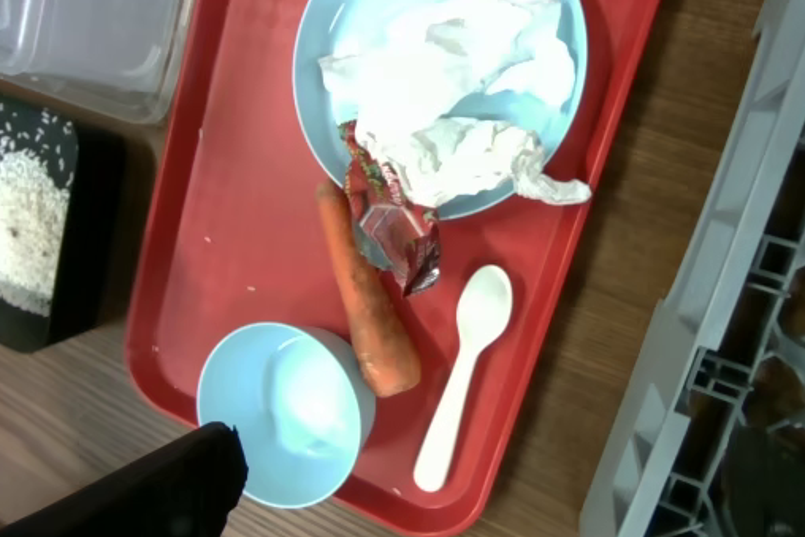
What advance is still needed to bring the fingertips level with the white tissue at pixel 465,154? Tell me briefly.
It's 0.215 metres.
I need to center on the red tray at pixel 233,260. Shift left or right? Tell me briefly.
Looks like left.
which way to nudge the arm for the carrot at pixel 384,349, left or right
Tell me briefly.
I'd say left.
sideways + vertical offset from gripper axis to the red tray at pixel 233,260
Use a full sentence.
It's 0.182 metres to the left and 0.084 metres down in the gripper's frame.
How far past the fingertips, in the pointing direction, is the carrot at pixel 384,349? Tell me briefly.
0.188 metres more.
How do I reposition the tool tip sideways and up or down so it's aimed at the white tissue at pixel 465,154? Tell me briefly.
Slide 0.010 metres to the left and 0.006 metres up.
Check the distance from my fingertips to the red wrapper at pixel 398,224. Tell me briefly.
Looks like 0.223 metres.
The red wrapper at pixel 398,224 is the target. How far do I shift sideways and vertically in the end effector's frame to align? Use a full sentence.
It's 0.049 metres to the left and 0.035 metres down in the gripper's frame.
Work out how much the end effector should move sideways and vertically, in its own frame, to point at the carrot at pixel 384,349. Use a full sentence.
The gripper should go 0.059 metres to the left and 0.106 metres down.
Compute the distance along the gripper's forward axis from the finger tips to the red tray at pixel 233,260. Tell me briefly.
That'd be 0.268 metres.
